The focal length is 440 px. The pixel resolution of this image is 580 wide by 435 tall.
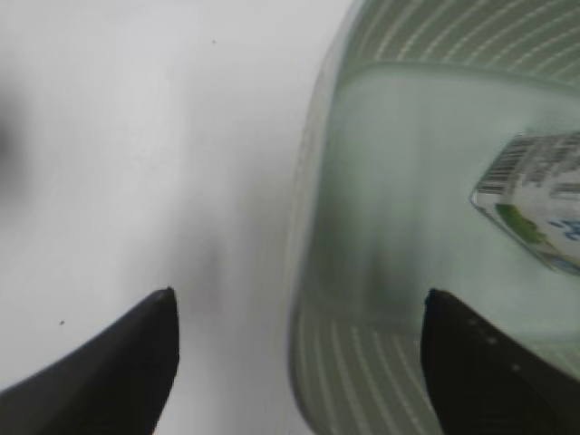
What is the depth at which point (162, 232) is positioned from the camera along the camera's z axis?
0.198m

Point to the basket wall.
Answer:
(362, 362)

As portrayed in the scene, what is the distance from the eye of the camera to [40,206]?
0.627 feet

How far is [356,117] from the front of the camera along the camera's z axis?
0.201 meters

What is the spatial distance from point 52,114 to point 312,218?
119 millimetres

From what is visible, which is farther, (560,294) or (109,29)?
(560,294)

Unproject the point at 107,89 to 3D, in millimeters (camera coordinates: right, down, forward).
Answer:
(-78, -49, 189)

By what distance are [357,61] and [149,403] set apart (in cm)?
15.5

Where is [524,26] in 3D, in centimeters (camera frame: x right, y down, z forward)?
(9.6, -7.4, 18.5)

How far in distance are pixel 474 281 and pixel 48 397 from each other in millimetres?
191

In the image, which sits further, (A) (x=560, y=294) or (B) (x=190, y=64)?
(A) (x=560, y=294)

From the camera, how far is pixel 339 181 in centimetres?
20.3

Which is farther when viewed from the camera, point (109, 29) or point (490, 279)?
point (490, 279)

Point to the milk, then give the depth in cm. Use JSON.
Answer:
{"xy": [535, 204], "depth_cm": 17.6}

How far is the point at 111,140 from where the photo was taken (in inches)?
7.54

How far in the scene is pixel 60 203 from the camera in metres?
0.192

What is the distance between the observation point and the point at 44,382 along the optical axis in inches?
2.96

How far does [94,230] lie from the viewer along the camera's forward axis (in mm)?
195

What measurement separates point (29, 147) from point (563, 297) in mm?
255
